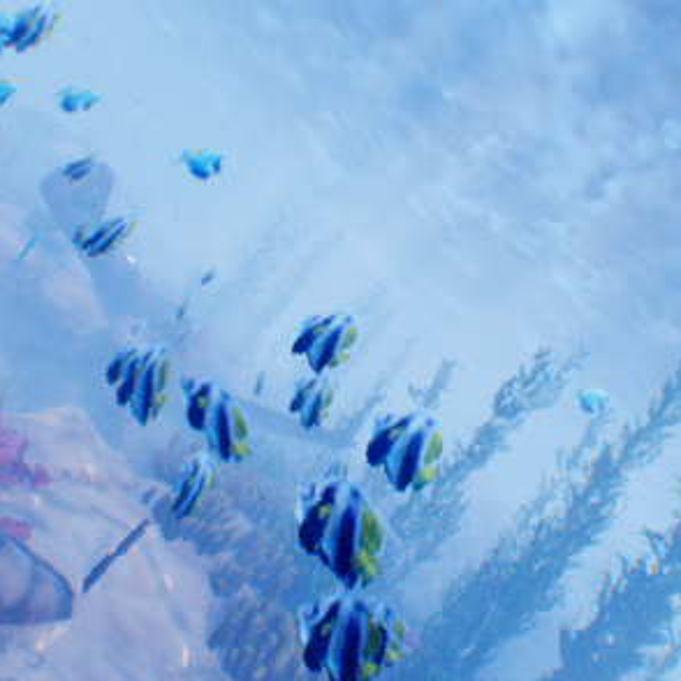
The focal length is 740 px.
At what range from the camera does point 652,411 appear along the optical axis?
12827mm

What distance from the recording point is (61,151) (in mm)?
34655

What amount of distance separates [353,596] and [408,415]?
1350 mm

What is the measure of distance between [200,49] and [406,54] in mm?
26722

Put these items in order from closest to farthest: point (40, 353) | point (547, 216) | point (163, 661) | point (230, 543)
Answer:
point (163, 661) < point (230, 543) < point (40, 353) < point (547, 216)

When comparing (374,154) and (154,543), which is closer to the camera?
(154,543)

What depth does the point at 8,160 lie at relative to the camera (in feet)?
85.2

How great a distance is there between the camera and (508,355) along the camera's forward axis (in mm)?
52104

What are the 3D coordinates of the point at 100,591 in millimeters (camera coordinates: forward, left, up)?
(8866, 2718, -2817)

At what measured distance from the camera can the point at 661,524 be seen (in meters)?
62.5

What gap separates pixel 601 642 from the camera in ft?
41.3

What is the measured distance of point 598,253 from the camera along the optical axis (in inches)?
981

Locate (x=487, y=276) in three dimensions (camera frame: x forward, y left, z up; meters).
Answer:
(38.63, -7.80, 3.51)

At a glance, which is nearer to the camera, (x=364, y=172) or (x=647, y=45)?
(x=647, y=45)

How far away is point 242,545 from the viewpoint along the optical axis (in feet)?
39.8

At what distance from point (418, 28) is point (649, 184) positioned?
319 inches

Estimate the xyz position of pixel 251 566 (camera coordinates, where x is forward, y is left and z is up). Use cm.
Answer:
(1189, 135, -343)

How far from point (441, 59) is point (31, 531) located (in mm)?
18114

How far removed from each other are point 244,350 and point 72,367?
13967mm

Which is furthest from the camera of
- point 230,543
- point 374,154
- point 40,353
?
point 374,154

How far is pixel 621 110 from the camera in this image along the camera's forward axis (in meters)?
16.8

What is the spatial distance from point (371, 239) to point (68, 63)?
93.0 feet

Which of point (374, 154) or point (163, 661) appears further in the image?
point (374, 154)
